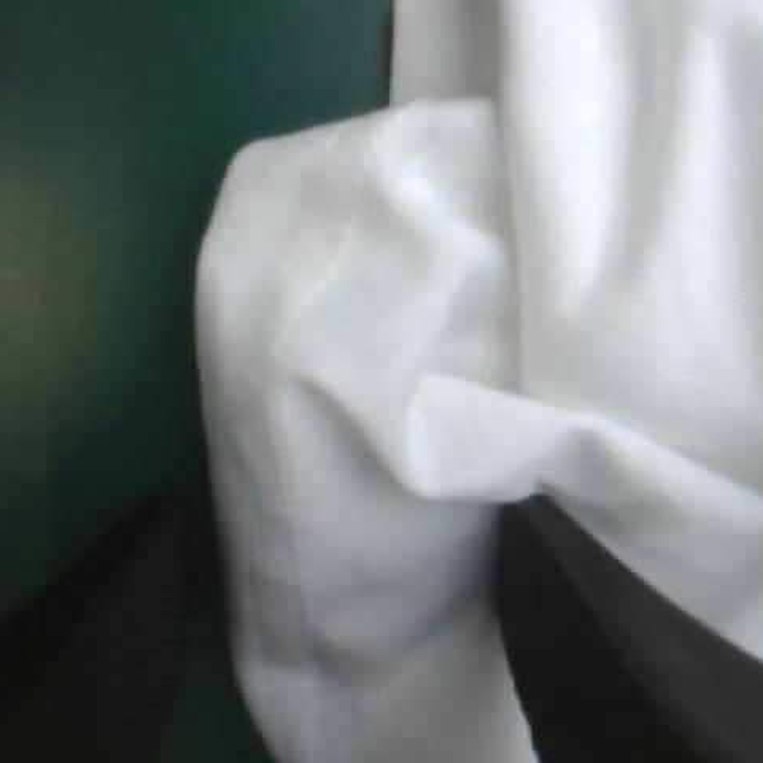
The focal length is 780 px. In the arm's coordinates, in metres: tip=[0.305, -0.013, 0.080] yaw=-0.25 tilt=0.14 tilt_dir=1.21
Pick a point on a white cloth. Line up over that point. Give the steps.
White cloth: at (565, 277)
Spot straight below the gripper: (355, 548)
Offset right in the picture ≈ 0.032 m
Offset up in the picture ≈ 0.040 m
Picture right, in the arm's axes = (cos(yaw), sin(yaw)) = (cos(-0.25), sin(-0.25)) = (0.969, -0.247)
Picture up, in the arm's axes = (-sin(yaw), cos(yaw)) = (0.247, 0.969)
Move = offset right · picture right + offset up · picture up = 0.032 · (0.969, -0.247) + 0.040 · (0.247, 0.969) = (0.041, 0.031) m
Goal = tip + move = (0.305, -0.013) + (0.041, 0.031) = (0.346, 0.018) m
Length of the move = √(0.041² + 0.031²) = 0.051 m
Lined up before the move (within 0.02 m)? 0.051 ≥ 0.02, so no
